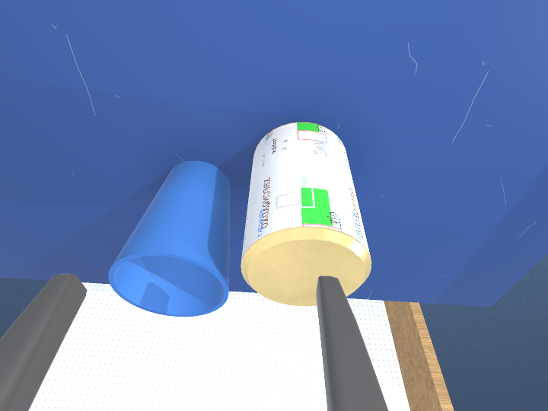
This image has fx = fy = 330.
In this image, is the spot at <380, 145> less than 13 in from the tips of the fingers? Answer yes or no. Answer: yes
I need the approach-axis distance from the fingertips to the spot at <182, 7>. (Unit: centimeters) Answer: 13.9 cm forward.
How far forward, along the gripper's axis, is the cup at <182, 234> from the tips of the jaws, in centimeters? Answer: Looks like 5.6 cm.
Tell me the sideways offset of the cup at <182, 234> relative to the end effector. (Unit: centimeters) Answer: It comes to 2.5 cm to the left.
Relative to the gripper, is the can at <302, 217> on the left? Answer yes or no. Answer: no
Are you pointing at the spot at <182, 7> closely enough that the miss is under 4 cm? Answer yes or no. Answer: no
